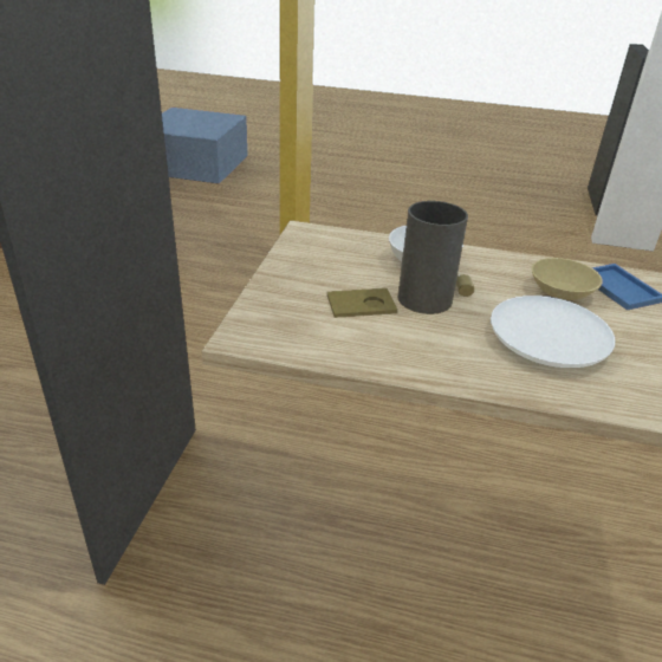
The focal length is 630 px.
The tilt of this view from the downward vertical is 55°.
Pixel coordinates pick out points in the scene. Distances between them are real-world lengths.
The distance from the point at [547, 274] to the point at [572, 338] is 205 millimetres.
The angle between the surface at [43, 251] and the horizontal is 90°.
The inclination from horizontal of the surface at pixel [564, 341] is 0°.
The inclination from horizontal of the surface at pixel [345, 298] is 0°.
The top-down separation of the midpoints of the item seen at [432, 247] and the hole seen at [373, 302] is 101 millimetres.
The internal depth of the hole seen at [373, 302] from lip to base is 7 millimetres.
